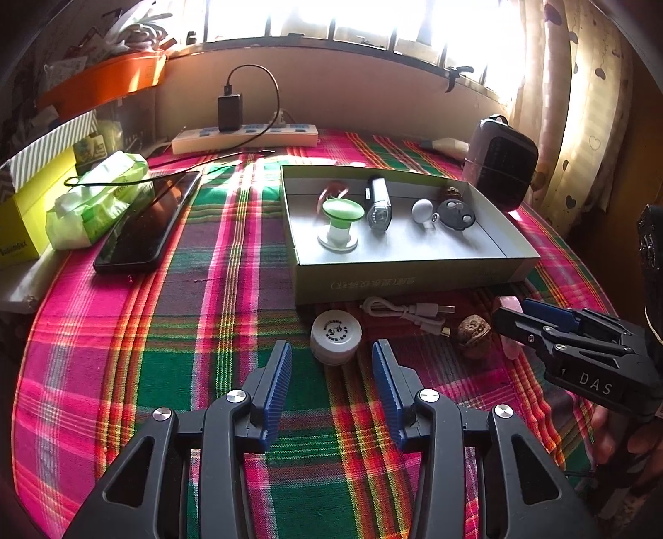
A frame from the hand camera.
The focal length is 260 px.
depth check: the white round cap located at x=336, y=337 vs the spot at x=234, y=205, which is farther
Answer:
The spot at x=234, y=205 is further away.
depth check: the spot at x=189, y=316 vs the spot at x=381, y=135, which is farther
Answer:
The spot at x=381, y=135 is further away.
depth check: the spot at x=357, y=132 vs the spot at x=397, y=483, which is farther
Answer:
The spot at x=357, y=132 is further away.
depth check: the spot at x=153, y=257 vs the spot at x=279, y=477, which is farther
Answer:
The spot at x=153, y=257 is further away.
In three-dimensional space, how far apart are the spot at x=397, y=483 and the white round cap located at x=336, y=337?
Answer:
Approximately 8.7 centimetres.
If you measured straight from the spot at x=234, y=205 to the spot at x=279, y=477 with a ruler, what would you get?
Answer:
Close to 23.5 centimetres.
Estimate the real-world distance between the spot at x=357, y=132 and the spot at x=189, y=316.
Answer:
They're about 54.1 centimetres apart.
